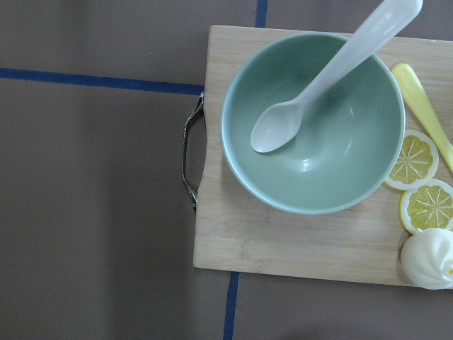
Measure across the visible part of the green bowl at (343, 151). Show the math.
Real size ≈ 13.6 cm
Edge pixels: (235, 78), (389, 170)
Apparent size = √((389 − 235)² + (170 − 78)²) = 179 px
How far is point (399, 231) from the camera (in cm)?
32.4
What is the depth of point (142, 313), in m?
0.353
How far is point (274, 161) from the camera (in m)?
0.297
